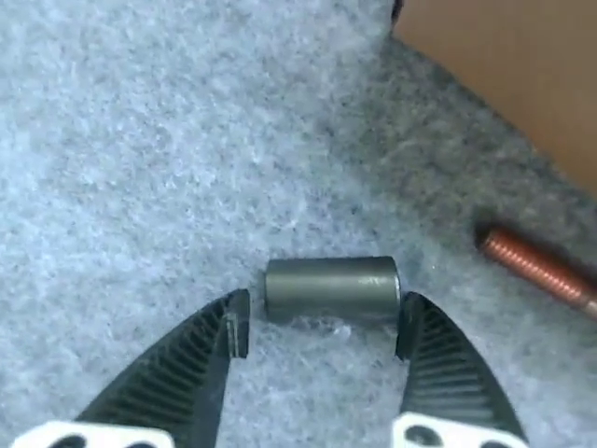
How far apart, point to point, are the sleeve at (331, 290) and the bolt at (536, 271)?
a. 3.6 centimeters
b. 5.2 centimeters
b

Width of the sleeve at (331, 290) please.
1.5 centimeters.

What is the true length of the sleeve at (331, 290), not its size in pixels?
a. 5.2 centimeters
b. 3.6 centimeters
b

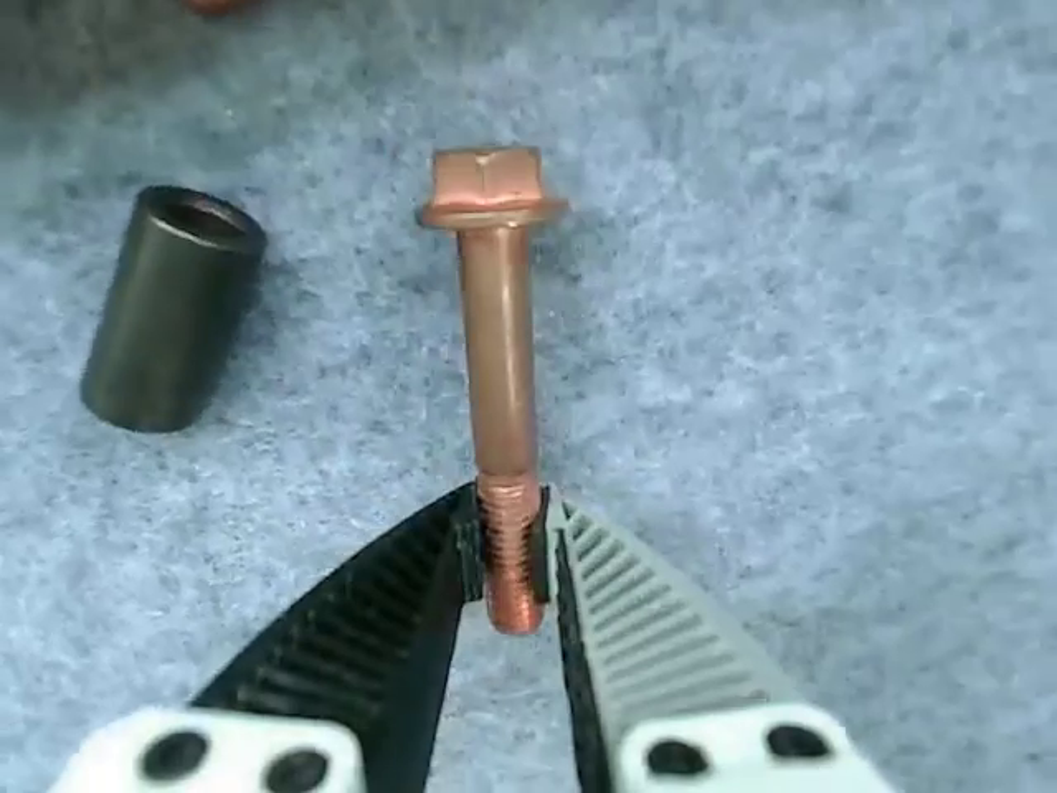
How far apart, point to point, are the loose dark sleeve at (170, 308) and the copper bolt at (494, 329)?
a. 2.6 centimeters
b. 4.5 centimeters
b

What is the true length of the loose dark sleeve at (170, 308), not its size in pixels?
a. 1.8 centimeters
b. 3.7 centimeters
b

